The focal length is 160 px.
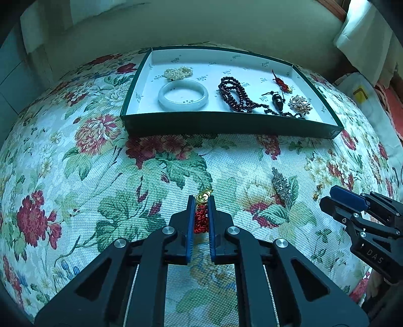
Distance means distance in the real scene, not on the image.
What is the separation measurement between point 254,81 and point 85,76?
0.404 metres

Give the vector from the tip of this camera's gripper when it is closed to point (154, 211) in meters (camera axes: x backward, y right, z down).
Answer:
(0.002, -0.041, 0.008)

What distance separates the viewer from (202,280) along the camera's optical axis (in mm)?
102

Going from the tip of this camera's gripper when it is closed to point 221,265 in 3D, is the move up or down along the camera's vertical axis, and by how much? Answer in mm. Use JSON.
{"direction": "down", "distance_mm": 52}

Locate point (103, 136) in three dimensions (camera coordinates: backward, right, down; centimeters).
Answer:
(-16.2, -12.1, -3.1)

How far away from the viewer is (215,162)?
0.158m

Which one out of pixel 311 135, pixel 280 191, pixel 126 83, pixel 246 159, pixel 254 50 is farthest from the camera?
pixel 254 50

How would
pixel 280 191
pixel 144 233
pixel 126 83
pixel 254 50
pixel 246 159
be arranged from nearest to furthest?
pixel 144 233 → pixel 280 191 → pixel 246 159 → pixel 126 83 → pixel 254 50

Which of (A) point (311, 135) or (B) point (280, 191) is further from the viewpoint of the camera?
(A) point (311, 135)

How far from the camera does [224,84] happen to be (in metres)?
0.207

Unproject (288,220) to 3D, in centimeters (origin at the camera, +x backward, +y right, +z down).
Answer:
(-13.3, 9.0, 5.9)

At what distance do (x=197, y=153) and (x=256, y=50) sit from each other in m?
0.557

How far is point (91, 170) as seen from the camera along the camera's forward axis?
13.9 cm

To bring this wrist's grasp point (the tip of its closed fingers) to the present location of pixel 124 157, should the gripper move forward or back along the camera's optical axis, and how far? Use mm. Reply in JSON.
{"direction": "forward", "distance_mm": 21}

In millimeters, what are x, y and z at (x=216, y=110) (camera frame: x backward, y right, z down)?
(-195, 20, -69)

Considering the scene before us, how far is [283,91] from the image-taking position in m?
0.249

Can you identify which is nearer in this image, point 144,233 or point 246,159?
point 144,233

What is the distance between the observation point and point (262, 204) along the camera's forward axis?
14.0 cm

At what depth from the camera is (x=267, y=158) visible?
16.7 centimetres

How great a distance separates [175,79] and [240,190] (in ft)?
0.592

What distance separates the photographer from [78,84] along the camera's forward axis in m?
0.222

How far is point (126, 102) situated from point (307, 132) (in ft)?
0.786

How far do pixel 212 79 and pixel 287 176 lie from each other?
0.193 metres

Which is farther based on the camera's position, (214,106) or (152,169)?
(214,106)

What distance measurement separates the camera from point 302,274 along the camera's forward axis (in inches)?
1.73

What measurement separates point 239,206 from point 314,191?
0.103 meters

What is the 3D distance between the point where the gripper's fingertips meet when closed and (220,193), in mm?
22
